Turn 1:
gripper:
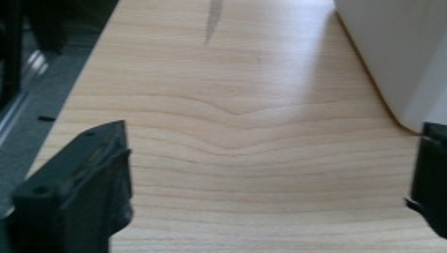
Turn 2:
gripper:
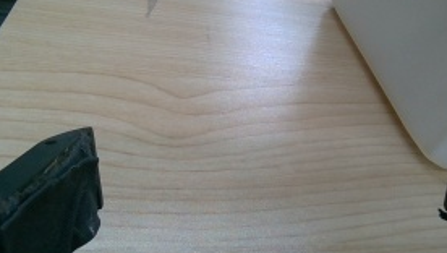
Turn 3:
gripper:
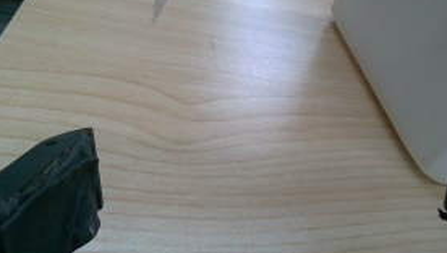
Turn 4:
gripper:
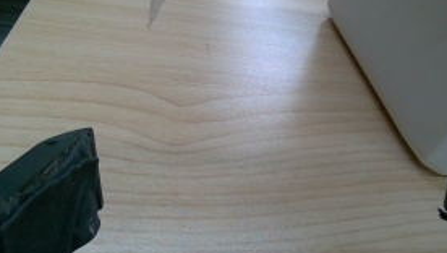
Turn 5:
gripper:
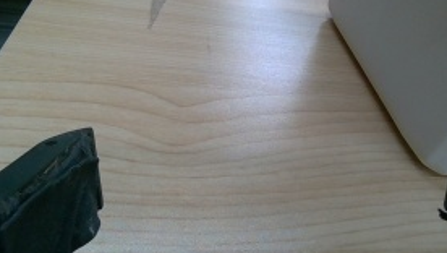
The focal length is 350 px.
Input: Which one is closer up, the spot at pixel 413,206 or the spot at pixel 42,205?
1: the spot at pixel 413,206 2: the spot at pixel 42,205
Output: 2: the spot at pixel 42,205
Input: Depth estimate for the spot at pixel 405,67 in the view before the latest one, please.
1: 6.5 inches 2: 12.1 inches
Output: 1: 6.5 inches
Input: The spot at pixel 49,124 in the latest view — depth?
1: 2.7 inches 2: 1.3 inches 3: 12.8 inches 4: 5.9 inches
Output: 4: 5.9 inches
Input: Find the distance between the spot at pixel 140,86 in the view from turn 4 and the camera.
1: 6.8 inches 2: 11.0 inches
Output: 1: 6.8 inches
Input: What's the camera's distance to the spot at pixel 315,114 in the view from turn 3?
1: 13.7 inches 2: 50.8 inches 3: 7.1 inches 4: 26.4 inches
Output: 3: 7.1 inches
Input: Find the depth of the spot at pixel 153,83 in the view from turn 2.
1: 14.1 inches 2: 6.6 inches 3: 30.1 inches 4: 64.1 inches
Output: 2: 6.6 inches
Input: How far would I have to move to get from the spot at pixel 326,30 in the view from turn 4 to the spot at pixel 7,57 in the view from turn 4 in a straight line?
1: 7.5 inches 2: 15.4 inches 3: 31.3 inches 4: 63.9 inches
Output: 1: 7.5 inches
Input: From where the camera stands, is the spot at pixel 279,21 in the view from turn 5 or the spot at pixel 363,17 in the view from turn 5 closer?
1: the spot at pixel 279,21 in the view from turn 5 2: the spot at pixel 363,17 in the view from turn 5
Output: 2: the spot at pixel 363,17 in the view from turn 5
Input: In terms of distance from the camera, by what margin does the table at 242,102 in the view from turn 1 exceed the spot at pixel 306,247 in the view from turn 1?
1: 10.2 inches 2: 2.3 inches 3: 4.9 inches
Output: 2: 2.3 inches
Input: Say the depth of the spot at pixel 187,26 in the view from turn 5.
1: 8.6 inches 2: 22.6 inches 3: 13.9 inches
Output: 1: 8.6 inches
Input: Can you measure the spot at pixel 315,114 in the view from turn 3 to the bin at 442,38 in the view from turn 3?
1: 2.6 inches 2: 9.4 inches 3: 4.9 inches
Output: 1: 2.6 inches
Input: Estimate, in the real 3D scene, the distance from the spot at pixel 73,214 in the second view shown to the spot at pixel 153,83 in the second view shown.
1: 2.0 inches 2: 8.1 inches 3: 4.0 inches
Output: 3: 4.0 inches
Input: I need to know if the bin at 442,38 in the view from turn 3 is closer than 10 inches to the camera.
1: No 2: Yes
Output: 2: Yes
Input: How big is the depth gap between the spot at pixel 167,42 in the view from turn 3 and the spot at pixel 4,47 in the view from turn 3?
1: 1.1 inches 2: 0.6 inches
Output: 1: 1.1 inches
